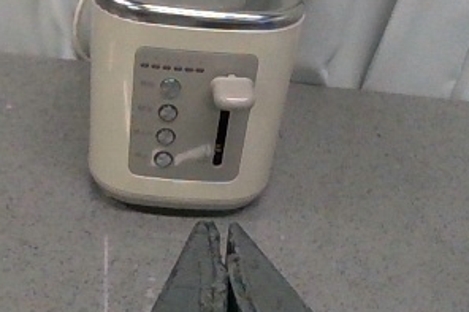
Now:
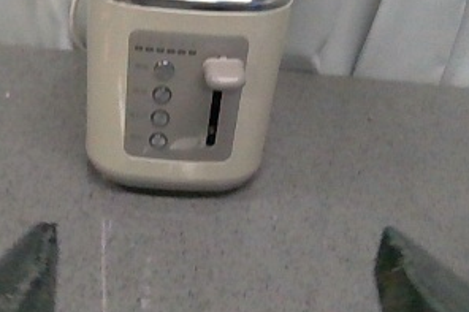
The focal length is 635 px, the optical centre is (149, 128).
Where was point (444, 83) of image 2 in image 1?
[455, 97]
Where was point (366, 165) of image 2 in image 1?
[376, 183]
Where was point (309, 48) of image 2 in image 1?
[318, 60]
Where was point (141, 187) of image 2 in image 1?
[145, 205]
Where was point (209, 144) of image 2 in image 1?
[216, 164]
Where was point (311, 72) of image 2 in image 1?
[319, 84]
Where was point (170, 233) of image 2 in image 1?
[174, 254]
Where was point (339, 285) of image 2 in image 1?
[349, 311]
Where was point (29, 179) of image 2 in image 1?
[30, 196]
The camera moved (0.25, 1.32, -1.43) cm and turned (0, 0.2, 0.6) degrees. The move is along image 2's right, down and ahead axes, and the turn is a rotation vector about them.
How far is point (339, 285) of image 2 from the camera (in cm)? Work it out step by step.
In image 1: (349, 311)
Lens distortion: small
Without the rotation = (349, 311) rotated by (0, -0.2, -0.6) degrees = (348, 309)
Shift in y = 309 - 285 = 24 px
Pixels from centre = 309 - 128 = 181 px
Depth = (focal length * move down - pixels from centre * move ahead) / shift = (635 * 1.32 - 181 * (-1.43)) / 24 = (838.2 - (-258.83)) / 24 = 1097.03 / 24 = 45.7 cm
